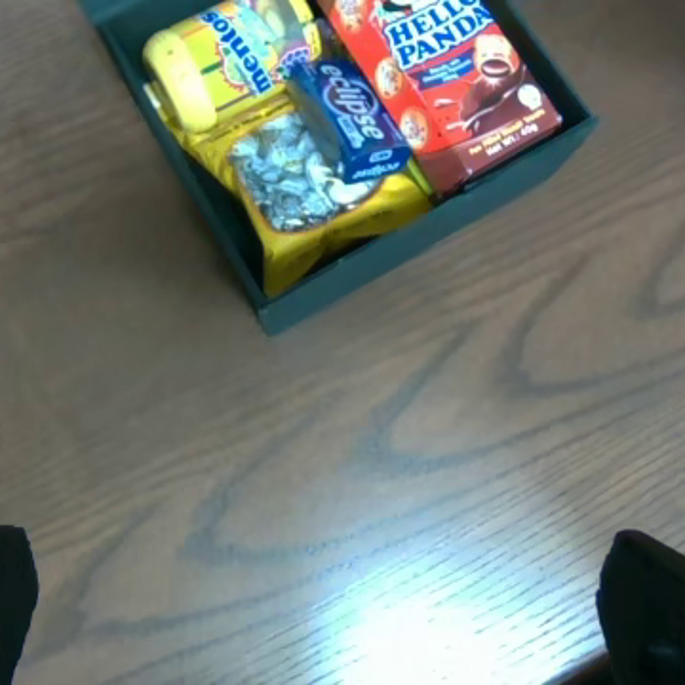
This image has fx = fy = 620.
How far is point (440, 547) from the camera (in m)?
0.356
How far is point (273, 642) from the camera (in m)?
0.349
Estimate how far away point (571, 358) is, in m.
0.372
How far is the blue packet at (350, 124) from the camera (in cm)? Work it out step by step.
Real size ≈ 7.8 cm
Opposite edges: (314, 63), (382, 178)
Size in the image = √((382 - 314)² + (178 - 63)²) = 134 px
Distance from the camera = focal length × real size / size in the image = 620 × 7.8 / 134 = 36.1 cm
